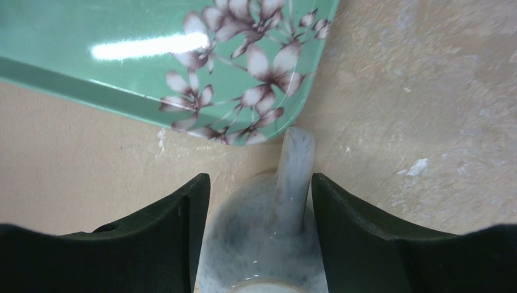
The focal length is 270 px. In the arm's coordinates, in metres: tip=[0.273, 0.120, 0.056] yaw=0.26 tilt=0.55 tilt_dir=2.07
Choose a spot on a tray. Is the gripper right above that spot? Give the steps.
Tray: pixel (200, 66)
Spot straight below the gripper: (270, 149)
Error right in the picture ≈ -0.046 m
Error up in the picture ≈ 0.058 m
Picture right, in the arm's axes = (cos(yaw), sin(yaw)) = (cos(0.26), sin(0.26)) = (0.966, 0.257)
Picture up, in the arm's axes = (-sin(yaw), cos(yaw)) = (-0.257, 0.966)
Move = error right · picture right + error up · picture up = -0.046 · (0.966, 0.257) + 0.058 · (-0.257, 0.966) = (-0.059, 0.044) m
Target = tip + move = (0.273, 0.120) + (-0.059, 0.044) = (0.214, 0.164) m
Length of the move = √((-0.059)² + 0.044²) = 0.074 m
Lined up (within 0.02 m)? 0.074 ≥ 0.02, so no
